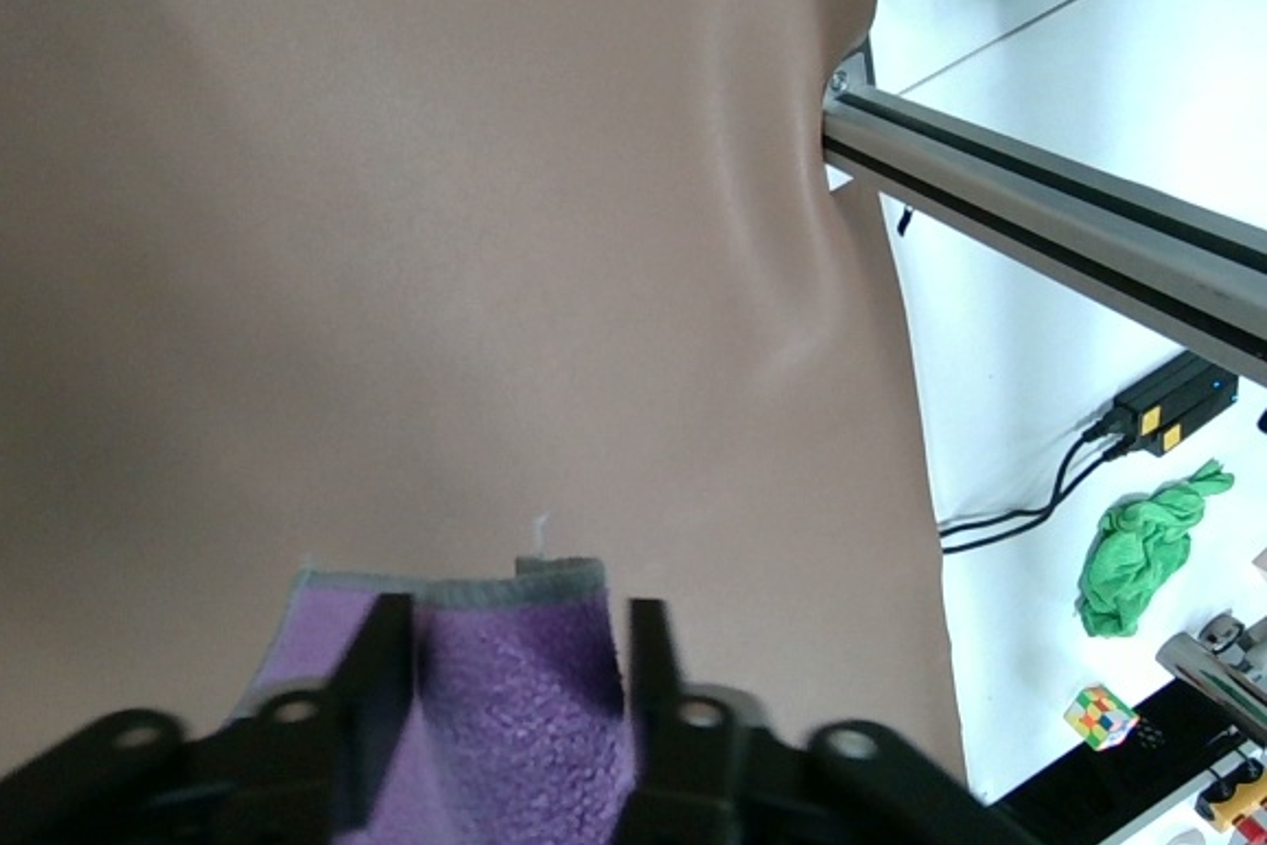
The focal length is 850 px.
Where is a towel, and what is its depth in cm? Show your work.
Location: (1143, 537)
Endpoints: (1083, 625), (1184, 482)
Apparent size = sqrt((1184 - 1083)^2 + (625 - 482)^2) = 175 px
Actual size: about 20.3 cm
Distance from the camera = focal length * actual size / apparent size = 850 * 20.3 / 175 = 98.6 cm
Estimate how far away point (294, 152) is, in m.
0.411
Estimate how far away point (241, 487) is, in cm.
48.7
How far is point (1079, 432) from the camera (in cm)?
82.6
